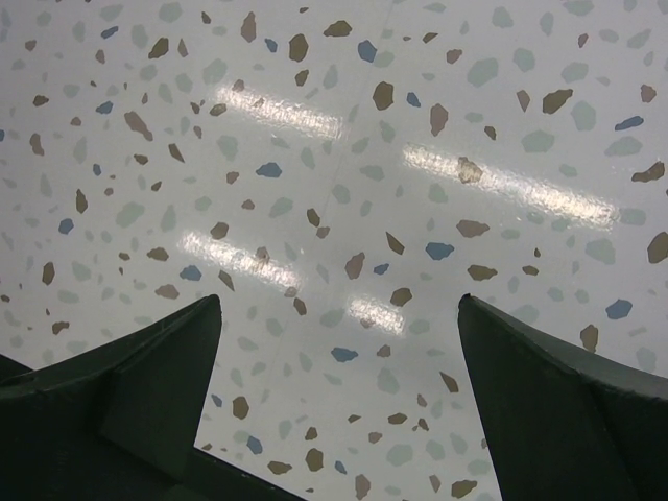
Work out how far the spot at column 213, row 108 is from the camera's viewpoint.
1) 60.9 centimeters
2) 30.6 centimeters
3) 15.4 centimeters
2)

Work out how far the spot at column 221, row 31 is from the camera's viewpoint.
1) 9.0 centimeters
2) 16.4 centimeters
3) 30.0 centimeters
4) 54.7 centimeters
3)

distance the spot at column 347, row 168 and the spot at column 221, row 31
1) 13.9 centimeters
2) 8.6 centimeters
3) 22.3 centimeters
1)

